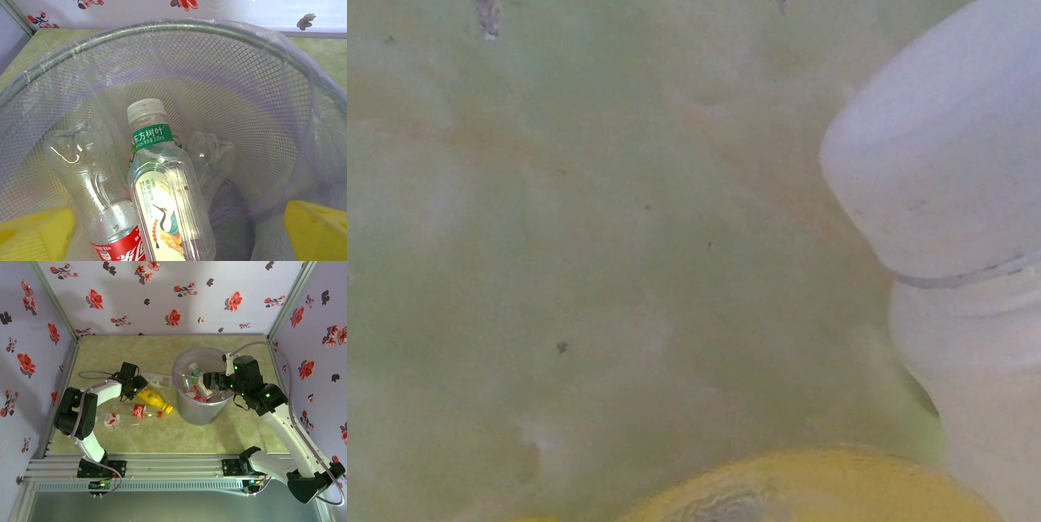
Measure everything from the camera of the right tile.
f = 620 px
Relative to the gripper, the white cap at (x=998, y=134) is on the right.
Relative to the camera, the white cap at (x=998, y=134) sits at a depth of 6.7 cm.
